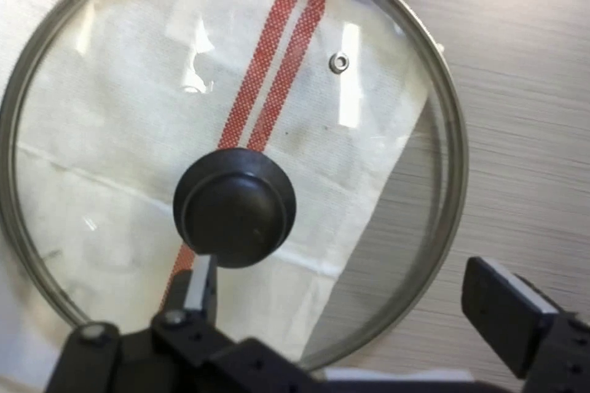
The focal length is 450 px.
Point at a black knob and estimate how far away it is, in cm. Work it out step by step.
Location: (235, 206)
Edges: (195, 253), (272, 160)
Size in pixels = sqrt((272 - 195)**2 + (253 - 160)**2) = 121 px
Real size ~ 5.4 cm
Depth = focal length * real size / size in pixels = 450 * 5.4 / 121 = 20.1 cm
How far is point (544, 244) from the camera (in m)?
0.270
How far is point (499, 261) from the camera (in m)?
0.274
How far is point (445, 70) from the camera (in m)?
0.234
